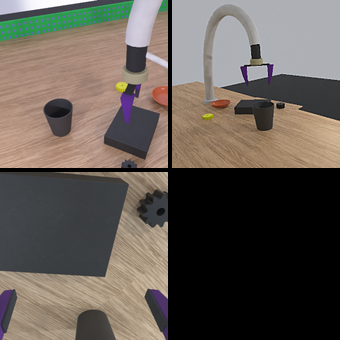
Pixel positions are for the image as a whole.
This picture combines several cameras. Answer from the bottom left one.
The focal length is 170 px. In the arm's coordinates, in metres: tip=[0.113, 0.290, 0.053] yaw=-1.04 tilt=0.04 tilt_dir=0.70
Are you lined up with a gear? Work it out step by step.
Gear: pixel (154, 205)
Going straight down, the gripper lands at: (77, 236)
Gap right in the picture ≈ 0.093 m
Gap up in the picture ≈ 0.035 m
Picture right, in the arm's axes = (cos(yaw), sin(yaw)) = (cos(-1.04), sin(-1.04)) = (0.506, -0.862)
Picture up, in the arm's axes = (-sin(yaw), cos(yaw)) = (0.862, 0.506)
Move = gap right × picture right + gap up × picture up = 0.093 × (0.506, -0.862) + 0.035 × (0.862, 0.506) = (0.077, -0.062) m
Goal = tip + move = (0.113, 0.290) + (0.077, -0.062) = (0.190, 0.228) m
Distance to move = √(0.077² + (-0.062)²) = 0.099 m
Lined up (within 0.02 m)? 0.099 ≥ 0.02, so no
